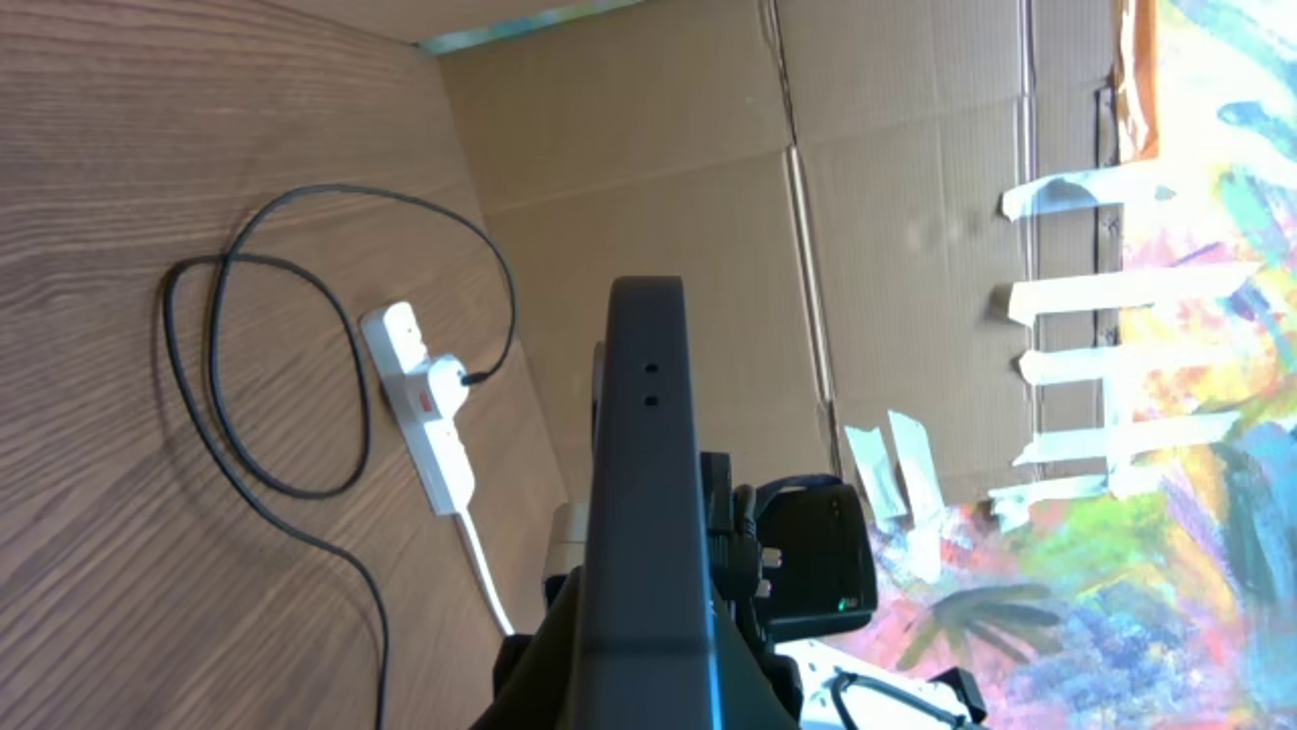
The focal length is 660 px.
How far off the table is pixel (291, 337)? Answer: 0.0 cm
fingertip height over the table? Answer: 29.1 cm
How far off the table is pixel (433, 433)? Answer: 2.4 cm
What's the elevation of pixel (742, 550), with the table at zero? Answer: 30.2 cm
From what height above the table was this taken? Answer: 31.1 cm
